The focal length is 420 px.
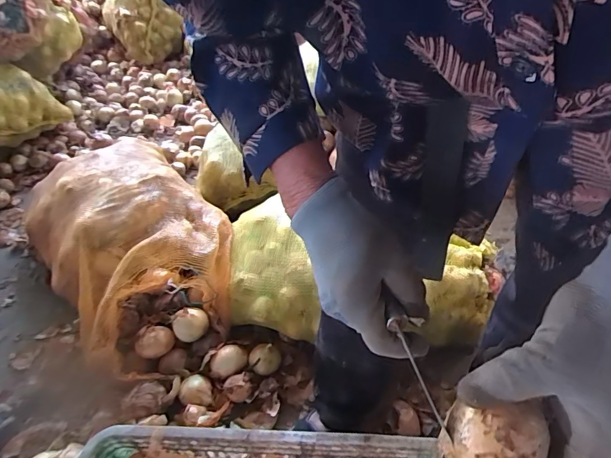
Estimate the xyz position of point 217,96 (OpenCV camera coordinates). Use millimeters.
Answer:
(-75, -116, 371)

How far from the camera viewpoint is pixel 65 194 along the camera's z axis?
1095 millimetres

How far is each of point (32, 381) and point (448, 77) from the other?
1054 millimetres

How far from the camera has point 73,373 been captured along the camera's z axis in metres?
0.967

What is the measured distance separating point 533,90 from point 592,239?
239 millimetres

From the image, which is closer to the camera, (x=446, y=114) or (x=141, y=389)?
(x=446, y=114)

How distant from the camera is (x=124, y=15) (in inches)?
83.81

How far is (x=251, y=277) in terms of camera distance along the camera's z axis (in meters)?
0.985

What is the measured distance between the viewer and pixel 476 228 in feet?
1.327

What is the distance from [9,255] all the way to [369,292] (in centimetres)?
130.0

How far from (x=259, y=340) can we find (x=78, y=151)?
42.88 inches

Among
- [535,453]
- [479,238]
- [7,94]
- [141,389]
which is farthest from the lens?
[7,94]

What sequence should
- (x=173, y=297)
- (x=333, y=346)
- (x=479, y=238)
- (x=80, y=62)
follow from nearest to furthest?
(x=479, y=238) < (x=333, y=346) < (x=173, y=297) < (x=80, y=62)

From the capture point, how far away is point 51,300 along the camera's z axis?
1.169 meters

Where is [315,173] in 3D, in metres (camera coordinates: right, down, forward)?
(0.009, -0.043, 0.328)

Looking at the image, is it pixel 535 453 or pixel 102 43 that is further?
pixel 102 43

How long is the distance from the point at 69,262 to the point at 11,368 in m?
0.243

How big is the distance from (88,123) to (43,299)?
0.887 meters

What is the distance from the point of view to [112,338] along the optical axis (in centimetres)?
92.4

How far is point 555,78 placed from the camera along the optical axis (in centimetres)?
17.0

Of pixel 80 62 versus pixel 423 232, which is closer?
pixel 423 232

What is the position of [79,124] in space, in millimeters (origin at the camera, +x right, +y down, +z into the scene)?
(-892, -422, 1761)

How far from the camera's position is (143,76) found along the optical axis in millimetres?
2095
